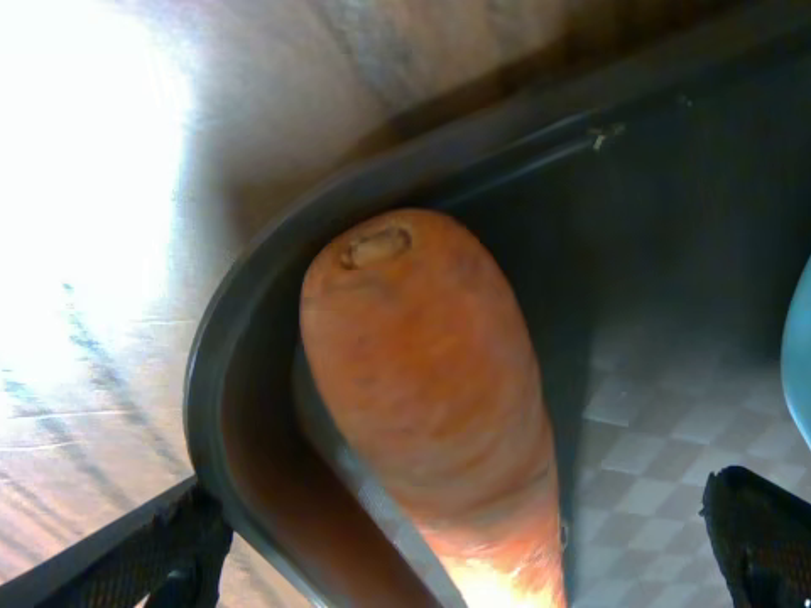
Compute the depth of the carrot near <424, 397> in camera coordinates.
77 mm, roughly.
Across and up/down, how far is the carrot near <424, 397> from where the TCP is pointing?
5 mm left and 27 mm up.
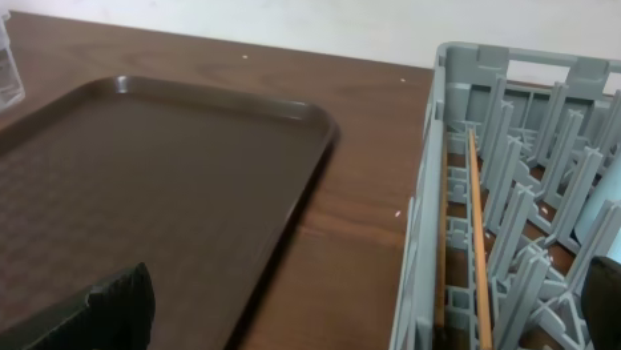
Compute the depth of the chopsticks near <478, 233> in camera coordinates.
319 mm, roughly.
